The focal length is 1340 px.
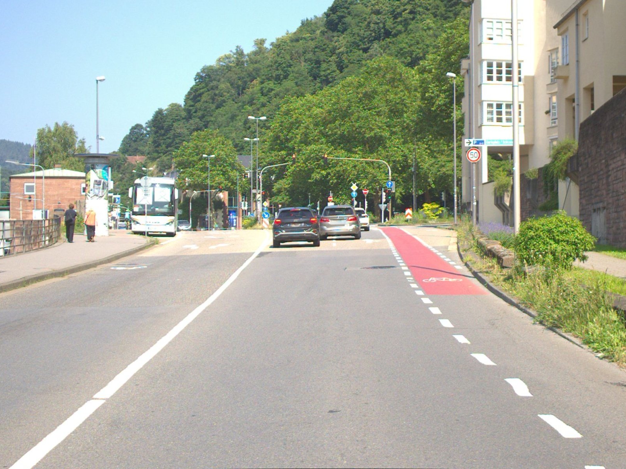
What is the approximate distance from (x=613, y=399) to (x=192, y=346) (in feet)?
18.4

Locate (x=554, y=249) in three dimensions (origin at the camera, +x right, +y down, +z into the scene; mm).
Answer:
(4250, 266, 23543)

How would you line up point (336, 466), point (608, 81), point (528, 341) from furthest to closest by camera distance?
1. point (608, 81)
2. point (528, 341)
3. point (336, 466)

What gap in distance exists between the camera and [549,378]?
12.5 m

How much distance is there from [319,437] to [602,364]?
540 cm

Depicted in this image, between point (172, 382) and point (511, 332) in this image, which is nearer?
point (172, 382)

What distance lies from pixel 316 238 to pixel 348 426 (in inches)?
1580

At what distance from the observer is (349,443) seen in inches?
349

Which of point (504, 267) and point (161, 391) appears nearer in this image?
point (161, 391)

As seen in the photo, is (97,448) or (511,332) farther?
(511,332)

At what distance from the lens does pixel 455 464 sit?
320 inches

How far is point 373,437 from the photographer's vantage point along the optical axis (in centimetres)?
894

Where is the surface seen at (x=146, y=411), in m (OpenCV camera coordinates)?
(-1.26, 1.33, 10.14)

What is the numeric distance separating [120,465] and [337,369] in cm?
511

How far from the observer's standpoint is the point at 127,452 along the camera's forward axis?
8493 millimetres

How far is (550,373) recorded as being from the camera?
42.2 feet

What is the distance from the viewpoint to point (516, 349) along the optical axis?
1480cm

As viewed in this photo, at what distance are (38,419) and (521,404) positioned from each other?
3772 mm

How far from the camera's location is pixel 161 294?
2460 centimetres

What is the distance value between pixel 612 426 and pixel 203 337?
722 centimetres

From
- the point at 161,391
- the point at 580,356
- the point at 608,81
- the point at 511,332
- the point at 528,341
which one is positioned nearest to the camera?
the point at 161,391

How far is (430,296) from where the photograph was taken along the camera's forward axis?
22.9 meters

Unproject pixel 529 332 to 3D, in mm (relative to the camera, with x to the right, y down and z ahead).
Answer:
(2720, 1223, 16784)
